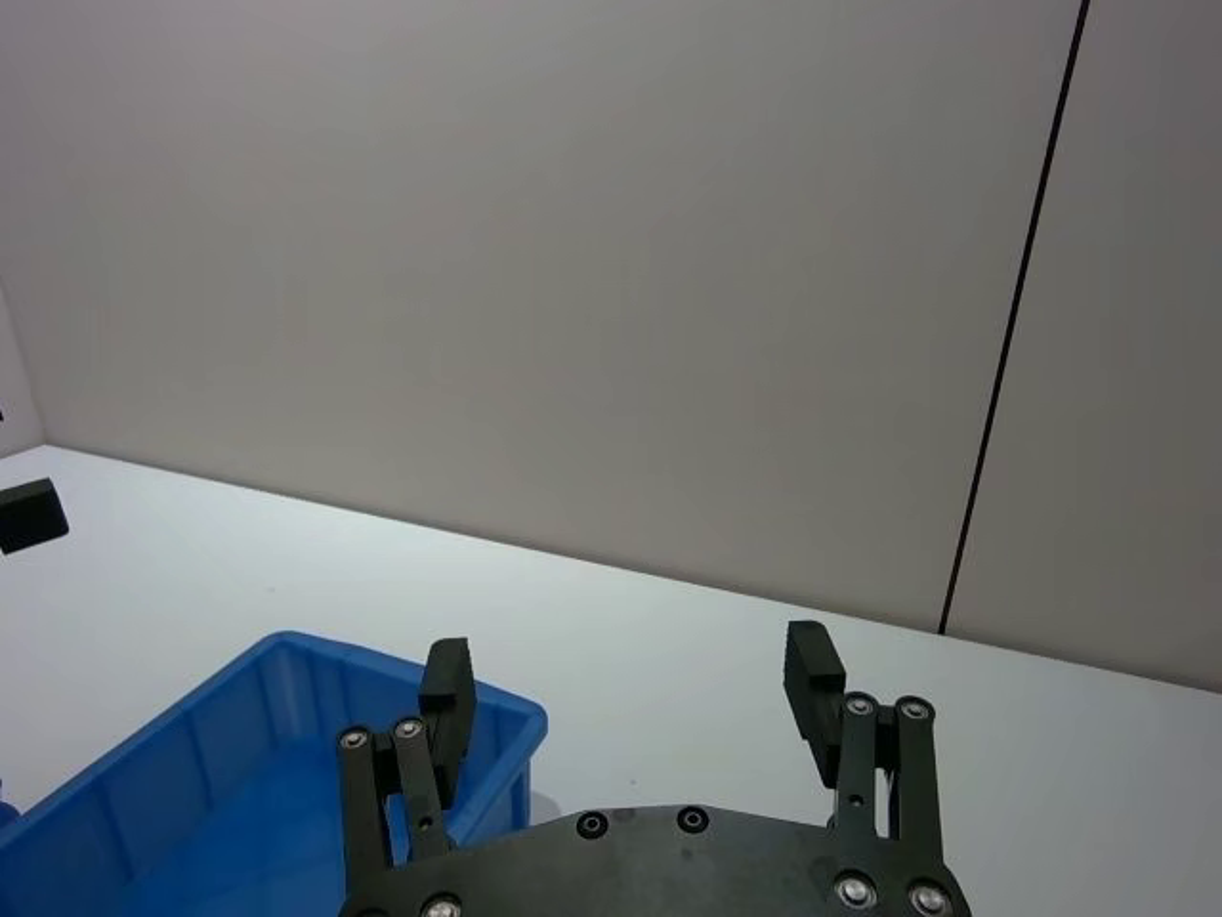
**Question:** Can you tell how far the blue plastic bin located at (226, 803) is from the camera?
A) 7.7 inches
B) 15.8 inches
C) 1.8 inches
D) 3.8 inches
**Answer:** B) 15.8 inches

